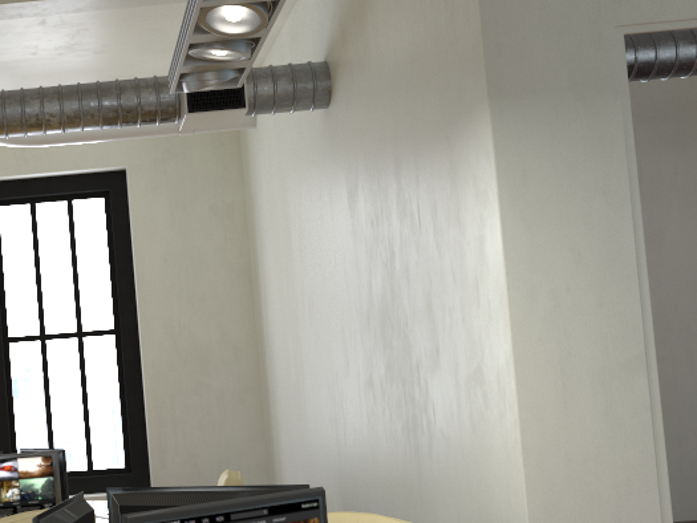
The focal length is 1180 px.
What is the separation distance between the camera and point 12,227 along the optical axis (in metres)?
19.0

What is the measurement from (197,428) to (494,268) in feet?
22.6

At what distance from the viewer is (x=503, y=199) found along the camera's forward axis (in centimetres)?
539

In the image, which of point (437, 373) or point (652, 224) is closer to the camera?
point (437, 373)

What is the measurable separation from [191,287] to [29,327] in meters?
7.79

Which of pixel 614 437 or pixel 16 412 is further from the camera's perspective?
pixel 16 412

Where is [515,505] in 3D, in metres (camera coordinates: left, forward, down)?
(-0.69, 5.37, 1.04)

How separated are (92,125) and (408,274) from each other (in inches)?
99.7

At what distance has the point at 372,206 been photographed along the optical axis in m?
7.38

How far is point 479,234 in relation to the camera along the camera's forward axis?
5.62m

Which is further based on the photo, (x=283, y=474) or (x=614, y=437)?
(x=283, y=474)

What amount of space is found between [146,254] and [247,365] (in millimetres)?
1515

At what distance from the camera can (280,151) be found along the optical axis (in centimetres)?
1013

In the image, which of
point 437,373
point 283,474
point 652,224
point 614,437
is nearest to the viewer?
point 614,437

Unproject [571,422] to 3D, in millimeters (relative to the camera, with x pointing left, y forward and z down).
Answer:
(-894, 5344, 682)

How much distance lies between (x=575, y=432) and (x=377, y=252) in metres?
2.25

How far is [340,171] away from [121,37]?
7.83 ft

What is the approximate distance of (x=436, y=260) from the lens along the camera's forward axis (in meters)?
6.25

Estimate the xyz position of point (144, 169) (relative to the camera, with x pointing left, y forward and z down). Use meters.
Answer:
(2.02, 12.01, -0.96)

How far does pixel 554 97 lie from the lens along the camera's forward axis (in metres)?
5.48

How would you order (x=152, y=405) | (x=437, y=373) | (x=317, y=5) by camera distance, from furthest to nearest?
1. (x=152, y=405)
2. (x=317, y=5)
3. (x=437, y=373)

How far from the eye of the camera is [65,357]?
19.1 meters

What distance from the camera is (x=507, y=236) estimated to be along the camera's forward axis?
538 cm
